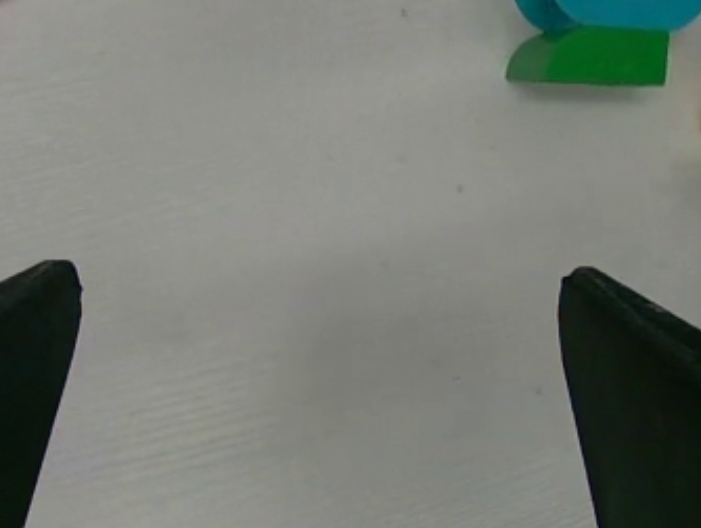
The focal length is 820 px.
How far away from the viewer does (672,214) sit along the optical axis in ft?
1.075

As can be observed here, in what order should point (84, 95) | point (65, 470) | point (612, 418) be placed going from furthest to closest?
point (65, 470)
point (84, 95)
point (612, 418)

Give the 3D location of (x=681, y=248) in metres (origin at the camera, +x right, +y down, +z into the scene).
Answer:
(0.134, -0.007, 0.332)

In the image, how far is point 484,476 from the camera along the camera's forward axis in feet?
1.091

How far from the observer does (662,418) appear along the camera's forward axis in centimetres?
10.3

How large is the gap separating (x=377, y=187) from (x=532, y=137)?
6.3cm

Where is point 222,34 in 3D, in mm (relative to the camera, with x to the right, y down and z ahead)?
(-44, -79, 274)

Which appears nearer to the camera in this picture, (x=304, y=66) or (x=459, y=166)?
(x=304, y=66)

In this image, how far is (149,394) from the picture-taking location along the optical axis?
29.5cm

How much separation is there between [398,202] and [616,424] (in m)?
0.188

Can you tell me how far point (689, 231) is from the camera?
0.331 metres

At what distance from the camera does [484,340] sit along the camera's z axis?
321mm

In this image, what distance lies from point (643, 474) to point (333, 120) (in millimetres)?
201

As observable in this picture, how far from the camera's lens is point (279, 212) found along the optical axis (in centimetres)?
29.2

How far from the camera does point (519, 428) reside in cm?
33.2

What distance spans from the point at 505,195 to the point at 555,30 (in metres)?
0.064

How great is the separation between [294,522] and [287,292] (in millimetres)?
89

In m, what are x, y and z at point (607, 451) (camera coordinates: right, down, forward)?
(0.038, 0.027, 0.124)

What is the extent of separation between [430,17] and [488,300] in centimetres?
10.9

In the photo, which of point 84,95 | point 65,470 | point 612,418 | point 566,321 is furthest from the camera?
point 65,470

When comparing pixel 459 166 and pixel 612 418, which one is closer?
pixel 612 418

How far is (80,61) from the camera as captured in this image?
266mm

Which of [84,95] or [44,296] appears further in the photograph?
[84,95]
